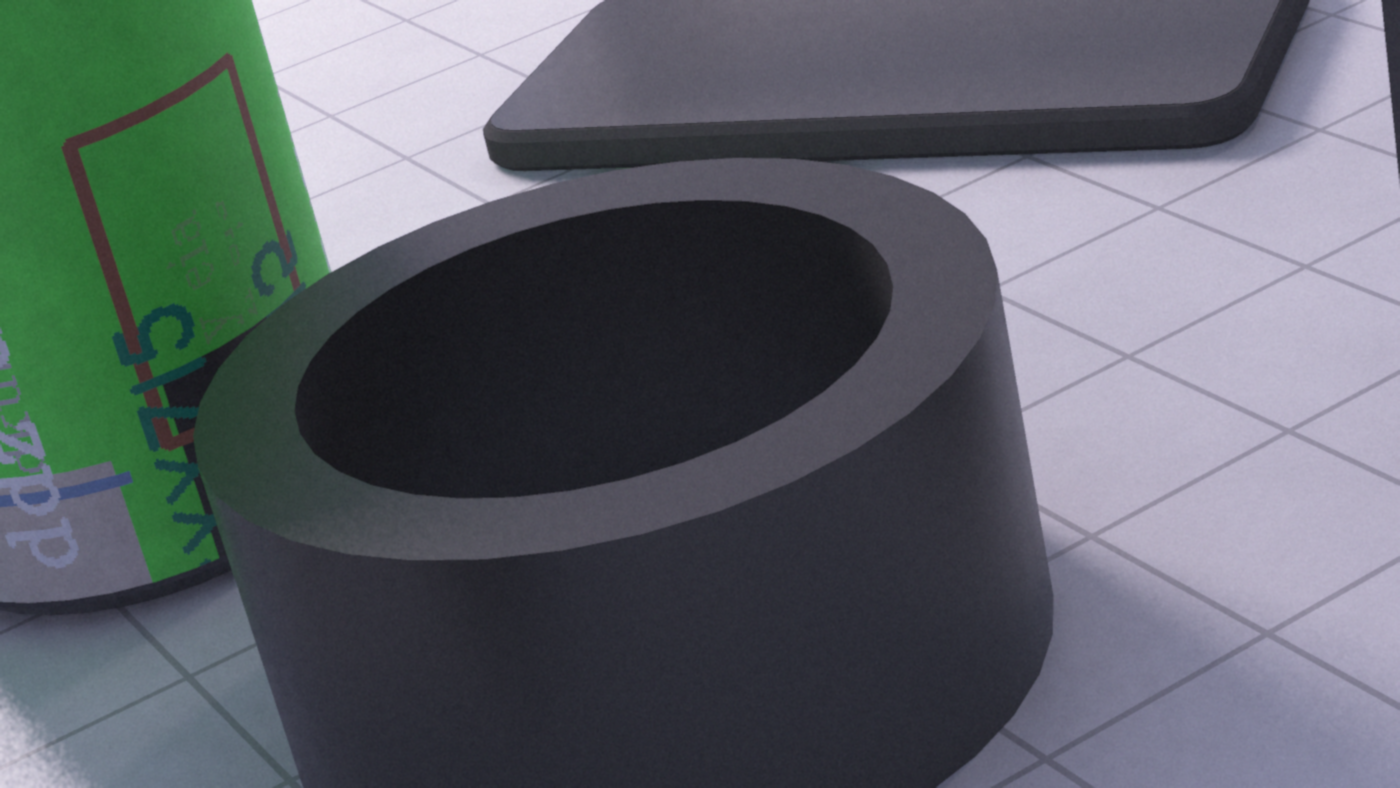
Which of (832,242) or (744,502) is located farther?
(832,242)

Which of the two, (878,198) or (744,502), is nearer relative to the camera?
(744,502)

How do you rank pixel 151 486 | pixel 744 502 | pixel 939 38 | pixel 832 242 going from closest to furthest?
pixel 744 502 → pixel 832 242 → pixel 151 486 → pixel 939 38

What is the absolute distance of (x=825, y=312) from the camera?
38.9 centimetres

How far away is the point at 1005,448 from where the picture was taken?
0.350 metres

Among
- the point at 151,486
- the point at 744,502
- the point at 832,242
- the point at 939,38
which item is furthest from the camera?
the point at 939,38

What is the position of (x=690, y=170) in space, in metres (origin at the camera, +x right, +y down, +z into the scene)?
(-0.001, -0.031, 0.401)

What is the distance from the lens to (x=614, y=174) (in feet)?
1.330

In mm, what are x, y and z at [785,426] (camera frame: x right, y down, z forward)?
(10, 4, 331)

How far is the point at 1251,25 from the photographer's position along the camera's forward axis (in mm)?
508

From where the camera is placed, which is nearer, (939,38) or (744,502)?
(744,502)

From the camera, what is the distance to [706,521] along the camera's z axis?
31.8cm

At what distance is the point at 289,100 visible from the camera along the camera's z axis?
1.958 ft

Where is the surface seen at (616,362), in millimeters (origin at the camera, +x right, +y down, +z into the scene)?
(-12, -4, 406)

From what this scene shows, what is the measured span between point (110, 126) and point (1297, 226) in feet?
0.606

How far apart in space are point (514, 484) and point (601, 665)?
8.8 cm

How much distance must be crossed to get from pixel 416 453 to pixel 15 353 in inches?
2.27

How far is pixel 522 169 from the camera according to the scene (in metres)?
0.538

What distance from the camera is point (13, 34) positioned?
0.382 meters

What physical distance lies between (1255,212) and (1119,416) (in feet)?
0.211

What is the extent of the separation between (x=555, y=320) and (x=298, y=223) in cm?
4.8

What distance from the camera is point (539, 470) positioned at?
41.0 cm

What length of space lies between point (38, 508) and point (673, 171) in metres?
0.102
